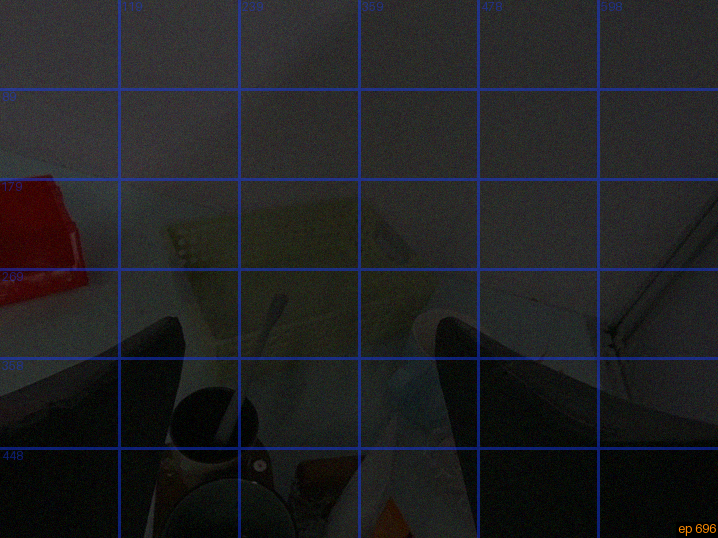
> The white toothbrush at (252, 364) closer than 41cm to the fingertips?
yes
